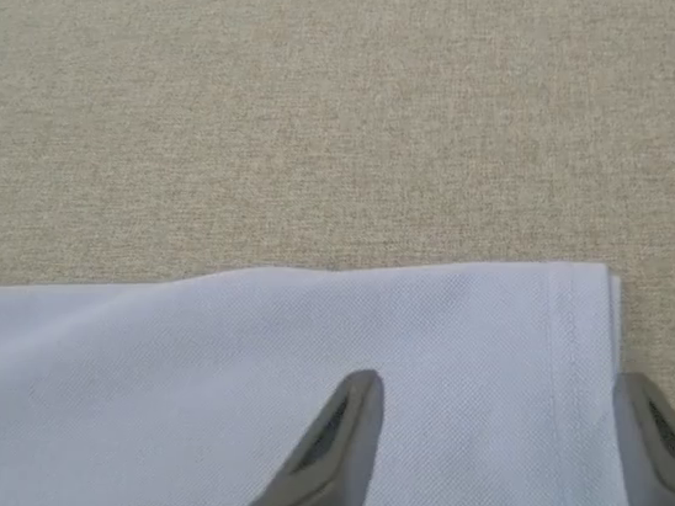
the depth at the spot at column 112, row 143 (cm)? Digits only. 27.7
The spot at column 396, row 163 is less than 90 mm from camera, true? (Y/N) N
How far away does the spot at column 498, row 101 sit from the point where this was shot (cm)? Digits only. 23.0
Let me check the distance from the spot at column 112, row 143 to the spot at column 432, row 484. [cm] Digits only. 19.3
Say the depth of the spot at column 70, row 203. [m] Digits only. 0.265
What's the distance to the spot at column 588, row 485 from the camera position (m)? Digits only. 0.145
